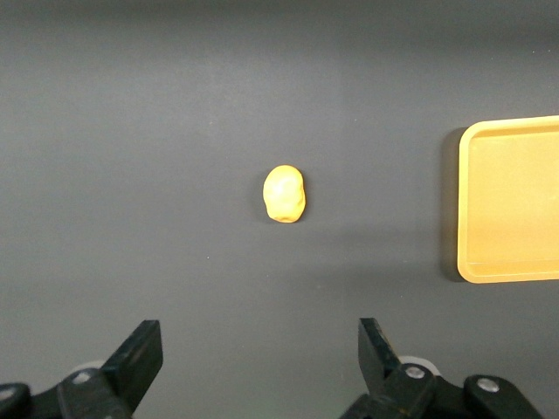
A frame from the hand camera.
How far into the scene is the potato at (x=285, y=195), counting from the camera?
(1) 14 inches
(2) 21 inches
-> 2
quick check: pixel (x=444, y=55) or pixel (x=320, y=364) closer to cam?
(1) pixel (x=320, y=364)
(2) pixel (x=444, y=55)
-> 2
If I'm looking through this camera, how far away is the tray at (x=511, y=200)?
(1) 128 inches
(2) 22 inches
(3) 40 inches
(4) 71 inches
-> 2
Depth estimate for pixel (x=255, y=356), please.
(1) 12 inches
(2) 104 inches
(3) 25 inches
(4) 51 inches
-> 3
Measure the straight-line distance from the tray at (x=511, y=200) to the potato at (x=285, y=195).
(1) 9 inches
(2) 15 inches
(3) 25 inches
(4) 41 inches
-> 2
